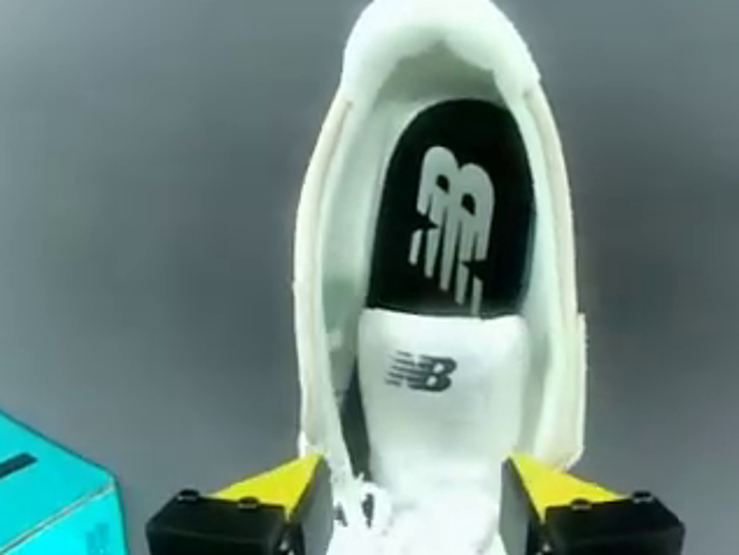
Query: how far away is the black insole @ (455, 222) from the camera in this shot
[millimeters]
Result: around 179 mm
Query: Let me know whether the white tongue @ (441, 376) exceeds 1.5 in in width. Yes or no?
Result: yes
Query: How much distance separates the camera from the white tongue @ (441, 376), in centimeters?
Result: around 13.8 cm
